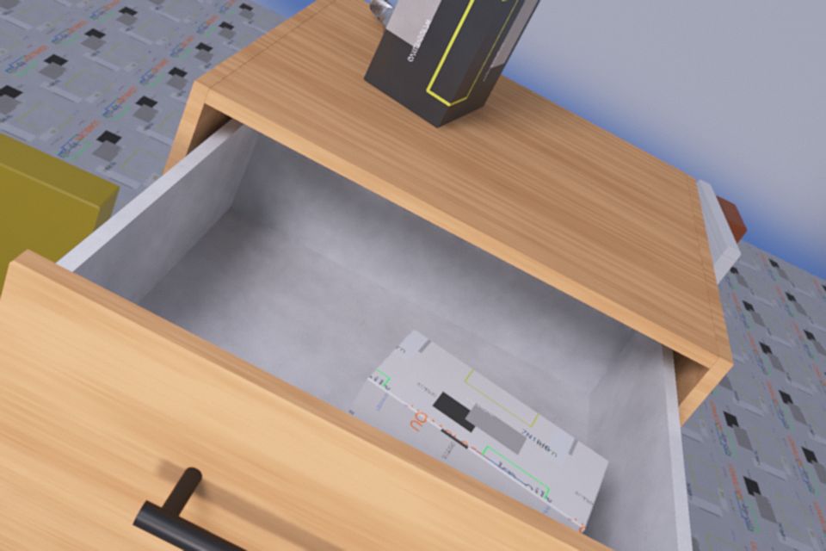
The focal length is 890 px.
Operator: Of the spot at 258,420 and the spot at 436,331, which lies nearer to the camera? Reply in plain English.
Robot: Between the spot at 258,420 and the spot at 436,331, the lens is nearest to the spot at 258,420.
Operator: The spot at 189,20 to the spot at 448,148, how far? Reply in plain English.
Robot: The distance separating the spot at 189,20 and the spot at 448,148 is roughly 4145mm.
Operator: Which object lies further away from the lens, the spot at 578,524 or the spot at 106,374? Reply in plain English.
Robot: Of the spot at 578,524 and the spot at 106,374, the one sitting further away is the spot at 578,524.
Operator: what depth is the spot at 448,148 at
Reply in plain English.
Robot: Along the camera's viewing axis, the spot at 448,148 is 590mm out.
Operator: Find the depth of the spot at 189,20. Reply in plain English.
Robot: Measured from the camera, the spot at 189,20 is 4399mm away.
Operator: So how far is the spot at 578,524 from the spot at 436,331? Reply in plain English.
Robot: As the crow flies, the spot at 578,524 to the spot at 436,331 is 234mm.
